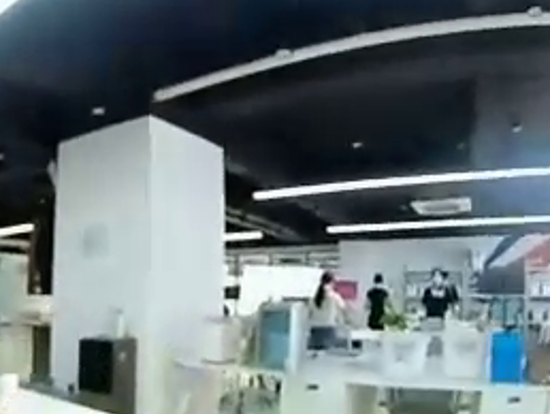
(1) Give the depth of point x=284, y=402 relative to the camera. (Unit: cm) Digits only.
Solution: 241.8
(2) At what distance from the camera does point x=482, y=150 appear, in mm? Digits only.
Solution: 4679
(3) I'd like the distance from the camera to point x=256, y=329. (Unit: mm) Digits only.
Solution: 2735
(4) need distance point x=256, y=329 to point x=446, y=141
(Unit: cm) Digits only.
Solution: 298.4
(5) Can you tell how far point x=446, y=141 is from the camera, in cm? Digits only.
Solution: 448.0
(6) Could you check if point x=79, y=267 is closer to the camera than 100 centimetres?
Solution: No.
